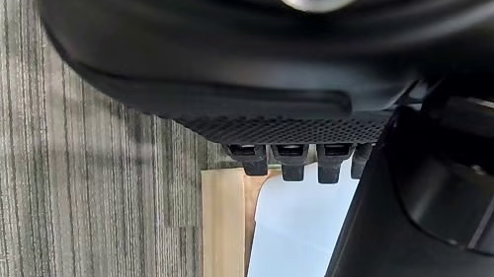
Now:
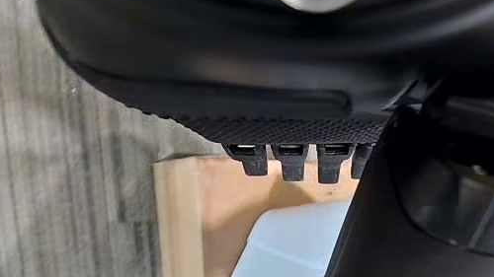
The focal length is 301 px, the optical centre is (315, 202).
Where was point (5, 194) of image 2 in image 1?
[63, 195]
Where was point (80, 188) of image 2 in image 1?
[132, 192]
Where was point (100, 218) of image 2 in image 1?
[148, 221]
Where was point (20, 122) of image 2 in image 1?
[81, 127]
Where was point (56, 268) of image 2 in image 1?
[105, 268]
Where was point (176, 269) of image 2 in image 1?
[216, 276]
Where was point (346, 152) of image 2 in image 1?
on the gripper
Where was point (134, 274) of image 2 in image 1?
out of view
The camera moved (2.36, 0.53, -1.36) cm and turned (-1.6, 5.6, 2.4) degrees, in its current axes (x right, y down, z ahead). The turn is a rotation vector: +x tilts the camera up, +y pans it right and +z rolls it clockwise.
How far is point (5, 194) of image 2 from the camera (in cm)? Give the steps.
Same point in image 1: (63, 195)
Lens distortion: small
Without the rotation = (63, 195) rotated by (1.6, -5.6, -2.4) degrees = (8, 198)
Parallax in y = 198 - 194 = 4 px, too small to triangulate
Estimated depth ≈ 42.9 cm
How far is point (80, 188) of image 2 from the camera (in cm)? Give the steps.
Same point in image 1: (132, 192)
Lens distortion: small
Without the rotation = (132, 192) rotated by (1.6, -5.6, -2.4) degrees = (88, 191)
Parallax in x = 88 - 80 = 8 px, too small to triangulate
Estimated depth ≈ 48.2 cm
